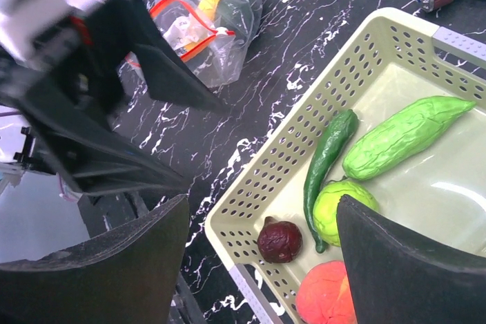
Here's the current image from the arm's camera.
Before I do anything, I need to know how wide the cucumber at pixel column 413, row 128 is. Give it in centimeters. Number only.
4.3
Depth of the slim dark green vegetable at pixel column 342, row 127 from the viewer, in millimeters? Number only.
331
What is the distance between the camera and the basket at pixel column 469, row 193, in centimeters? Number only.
27.8
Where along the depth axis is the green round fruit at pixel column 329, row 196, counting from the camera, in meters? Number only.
0.285
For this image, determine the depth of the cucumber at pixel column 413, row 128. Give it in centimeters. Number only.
28.0
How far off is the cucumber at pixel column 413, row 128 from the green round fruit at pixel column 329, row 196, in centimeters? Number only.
10.1
